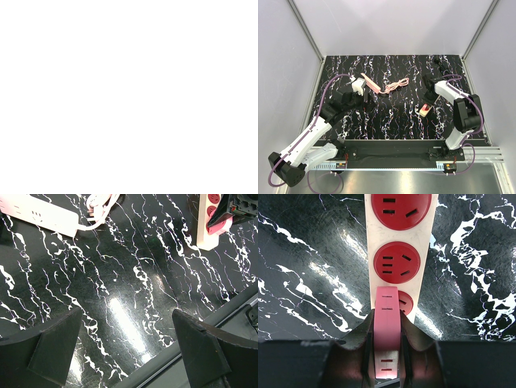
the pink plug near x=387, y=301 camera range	12.2 centimeters
